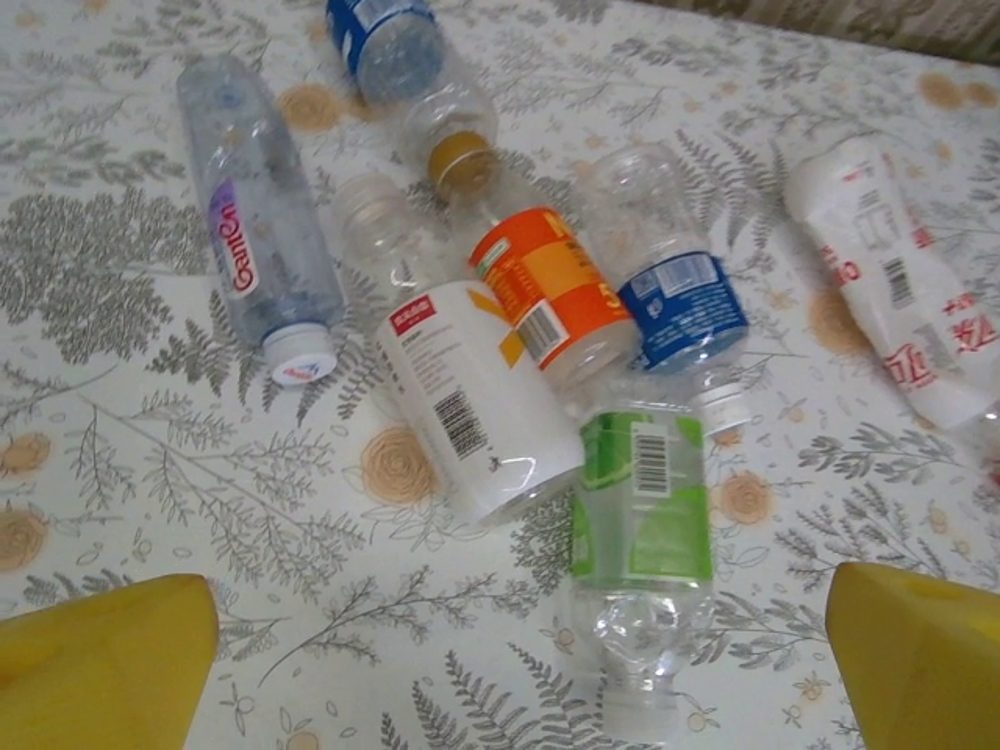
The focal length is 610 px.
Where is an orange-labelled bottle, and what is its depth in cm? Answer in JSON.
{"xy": [547, 291], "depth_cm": 29.4}
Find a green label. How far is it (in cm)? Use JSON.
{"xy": [642, 516], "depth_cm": 26.1}
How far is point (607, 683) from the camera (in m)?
0.26
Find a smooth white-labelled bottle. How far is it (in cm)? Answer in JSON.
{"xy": [469, 399], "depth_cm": 25.8}
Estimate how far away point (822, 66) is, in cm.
48.4
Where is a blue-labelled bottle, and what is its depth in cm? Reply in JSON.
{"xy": [675, 300], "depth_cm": 30.6}
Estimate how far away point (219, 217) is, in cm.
29.1
